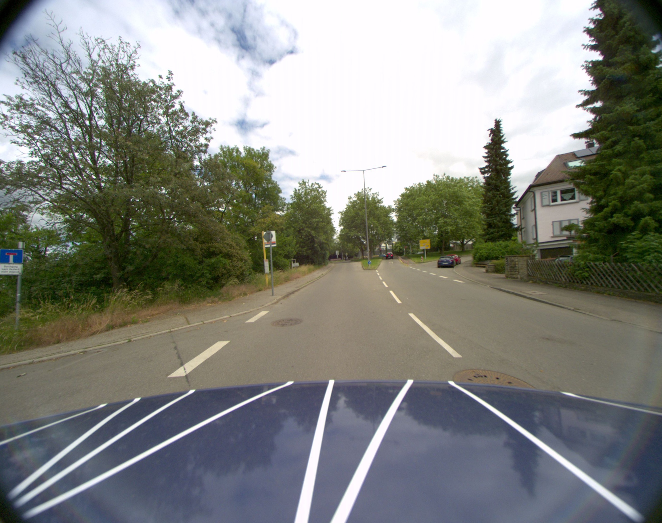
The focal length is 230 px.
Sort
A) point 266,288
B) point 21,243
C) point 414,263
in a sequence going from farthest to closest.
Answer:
point 414,263 > point 21,243 > point 266,288

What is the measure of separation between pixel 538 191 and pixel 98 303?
31174 mm

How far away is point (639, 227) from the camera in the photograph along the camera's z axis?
285 inches

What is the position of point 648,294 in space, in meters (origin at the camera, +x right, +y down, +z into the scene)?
(8.83, 0.86, 6.48)

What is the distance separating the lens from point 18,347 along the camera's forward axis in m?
6.21

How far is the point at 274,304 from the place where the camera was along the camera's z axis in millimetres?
9372

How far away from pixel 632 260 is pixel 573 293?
1.79 meters

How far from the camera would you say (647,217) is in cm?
755

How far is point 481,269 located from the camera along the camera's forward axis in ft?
68.2

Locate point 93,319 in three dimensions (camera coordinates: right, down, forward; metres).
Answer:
(-7.12, 1.65, 6.94)

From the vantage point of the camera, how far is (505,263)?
14.2m

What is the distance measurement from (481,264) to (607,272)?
17631mm

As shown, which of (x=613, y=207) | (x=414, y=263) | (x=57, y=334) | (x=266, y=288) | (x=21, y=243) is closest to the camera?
(x=57, y=334)

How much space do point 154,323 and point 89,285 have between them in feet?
13.3

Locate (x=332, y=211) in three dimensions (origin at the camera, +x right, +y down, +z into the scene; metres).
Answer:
(0.09, -7.38, 32.53)

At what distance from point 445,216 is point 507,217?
28969mm

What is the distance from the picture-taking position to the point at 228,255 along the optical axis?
11486 millimetres

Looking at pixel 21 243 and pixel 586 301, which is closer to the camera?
pixel 586 301

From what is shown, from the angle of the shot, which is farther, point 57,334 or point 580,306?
point 580,306

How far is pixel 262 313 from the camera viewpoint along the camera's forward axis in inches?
316

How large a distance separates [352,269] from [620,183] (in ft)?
84.3

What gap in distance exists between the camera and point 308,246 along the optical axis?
1408 inches

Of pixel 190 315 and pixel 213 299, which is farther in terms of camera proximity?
pixel 213 299
